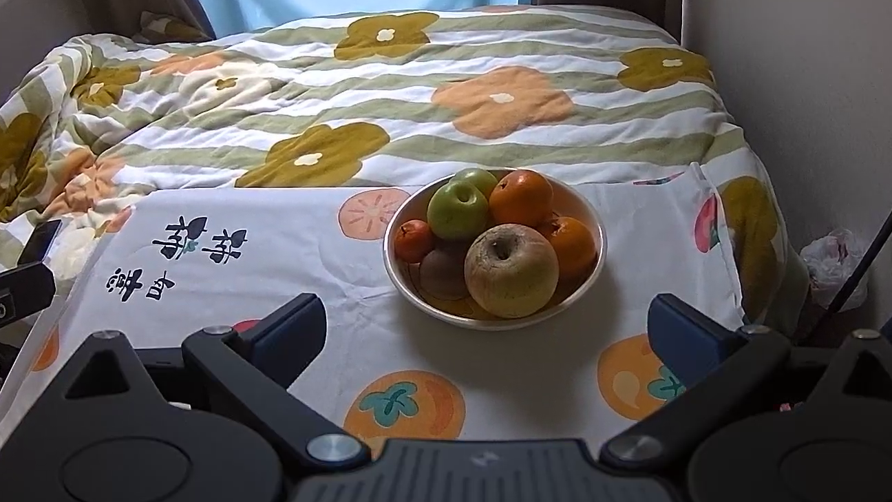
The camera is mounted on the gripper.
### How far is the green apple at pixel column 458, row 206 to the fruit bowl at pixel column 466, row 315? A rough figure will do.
Roughly 4 in

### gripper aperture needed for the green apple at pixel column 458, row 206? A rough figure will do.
Roughly 2 in

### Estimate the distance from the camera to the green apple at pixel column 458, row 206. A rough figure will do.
Roughly 17 in

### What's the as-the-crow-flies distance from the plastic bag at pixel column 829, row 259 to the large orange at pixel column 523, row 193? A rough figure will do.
Roughly 27 in

